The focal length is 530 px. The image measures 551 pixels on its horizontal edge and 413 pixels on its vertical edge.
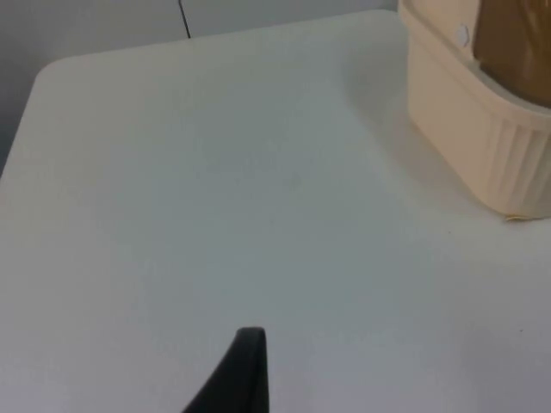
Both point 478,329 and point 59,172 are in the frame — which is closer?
point 478,329

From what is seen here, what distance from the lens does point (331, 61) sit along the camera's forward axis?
67.8 centimetres

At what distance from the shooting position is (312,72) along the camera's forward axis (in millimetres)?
667

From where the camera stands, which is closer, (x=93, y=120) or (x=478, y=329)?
(x=478, y=329)

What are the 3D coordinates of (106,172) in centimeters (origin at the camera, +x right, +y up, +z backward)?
(-19.0, 4.8, -58.4)

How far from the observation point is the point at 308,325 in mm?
432

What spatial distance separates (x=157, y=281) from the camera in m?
0.478

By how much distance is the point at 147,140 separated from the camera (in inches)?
24.13

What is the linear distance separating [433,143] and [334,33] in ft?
0.843

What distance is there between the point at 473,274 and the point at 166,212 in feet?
0.969

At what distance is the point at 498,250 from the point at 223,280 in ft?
0.794

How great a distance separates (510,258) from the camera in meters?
0.456

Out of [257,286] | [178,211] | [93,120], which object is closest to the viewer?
[257,286]

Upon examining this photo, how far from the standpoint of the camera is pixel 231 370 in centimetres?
12.3

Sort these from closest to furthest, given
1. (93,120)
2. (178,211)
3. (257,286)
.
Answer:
(257,286) → (178,211) → (93,120)

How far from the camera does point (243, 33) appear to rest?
2.449 feet

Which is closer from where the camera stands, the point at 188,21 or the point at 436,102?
the point at 436,102

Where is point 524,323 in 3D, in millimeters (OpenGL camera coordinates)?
(191, -84, -415)

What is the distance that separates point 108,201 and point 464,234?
1.163ft

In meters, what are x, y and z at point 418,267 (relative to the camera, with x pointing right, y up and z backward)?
(0.121, -0.044, -0.459)

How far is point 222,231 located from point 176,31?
371 mm

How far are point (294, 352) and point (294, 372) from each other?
0.016 m

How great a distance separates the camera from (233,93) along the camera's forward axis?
0.656 meters
